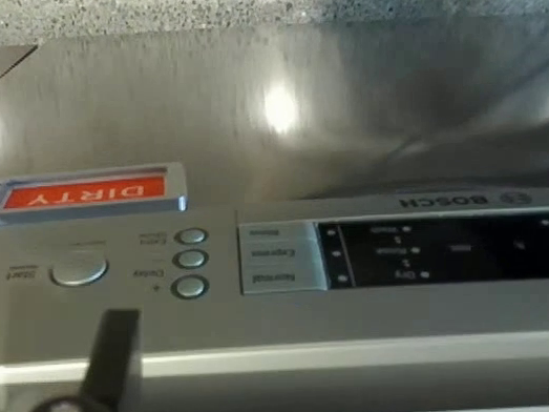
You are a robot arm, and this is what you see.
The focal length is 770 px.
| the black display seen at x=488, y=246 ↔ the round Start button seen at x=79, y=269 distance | 14.9 cm |
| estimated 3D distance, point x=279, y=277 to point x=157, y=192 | 11.1 cm |
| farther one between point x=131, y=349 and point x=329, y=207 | point x=329, y=207 |
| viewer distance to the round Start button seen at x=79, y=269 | 27.7 cm |
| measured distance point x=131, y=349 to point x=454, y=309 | 14.6 cm |
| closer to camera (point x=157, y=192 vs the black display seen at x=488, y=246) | the black display seen at x=488, y=246 |
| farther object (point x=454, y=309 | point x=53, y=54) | point x=53, y=54 |
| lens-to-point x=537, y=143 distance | 45.0 cm |
